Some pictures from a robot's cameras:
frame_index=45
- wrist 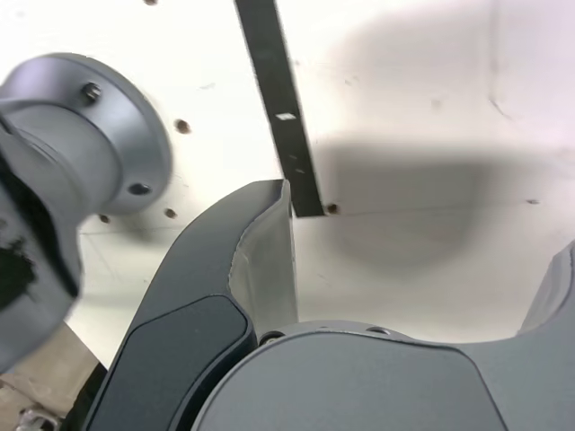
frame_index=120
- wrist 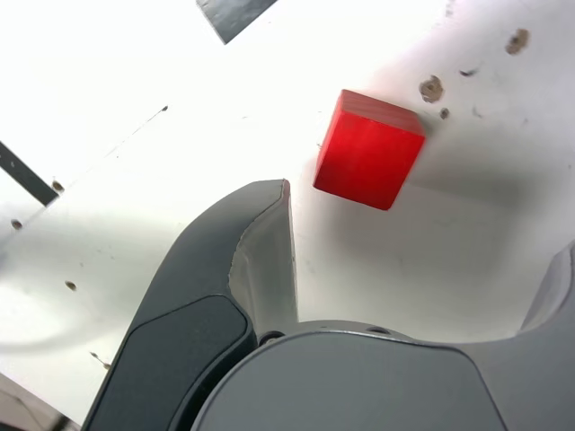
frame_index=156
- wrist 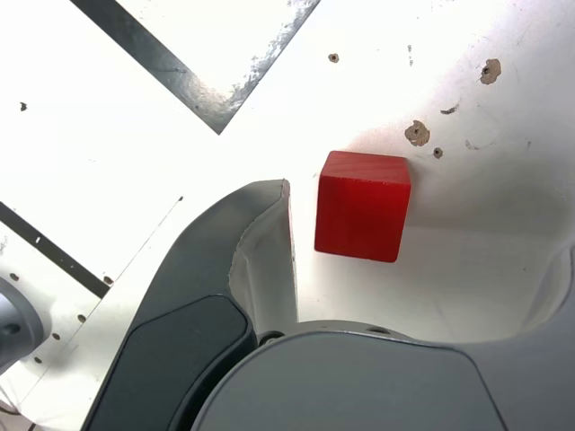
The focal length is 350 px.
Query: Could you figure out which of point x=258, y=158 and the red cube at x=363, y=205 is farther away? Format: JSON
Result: {"result": "point x=258, y=158"}
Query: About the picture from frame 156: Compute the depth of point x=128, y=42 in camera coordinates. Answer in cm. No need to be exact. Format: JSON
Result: {"result_cm": 19}
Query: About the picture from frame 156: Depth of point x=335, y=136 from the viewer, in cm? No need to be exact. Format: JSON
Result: {"result_cm": 19}
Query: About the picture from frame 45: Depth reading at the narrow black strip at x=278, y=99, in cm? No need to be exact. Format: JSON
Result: {"result_cm": 19}
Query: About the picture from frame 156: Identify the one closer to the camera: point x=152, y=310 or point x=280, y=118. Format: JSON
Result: {"result": "point x=152, y=310"}
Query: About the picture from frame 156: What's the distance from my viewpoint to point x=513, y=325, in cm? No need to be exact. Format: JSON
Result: {"result_cm": 21}
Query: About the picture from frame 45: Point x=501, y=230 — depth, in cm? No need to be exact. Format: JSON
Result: {"result_cm": 21}
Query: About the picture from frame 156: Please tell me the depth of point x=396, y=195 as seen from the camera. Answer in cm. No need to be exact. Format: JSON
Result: {"result_cm": 15}
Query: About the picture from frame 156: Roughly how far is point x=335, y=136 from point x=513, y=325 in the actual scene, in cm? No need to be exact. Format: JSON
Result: {"result_cm": 16}
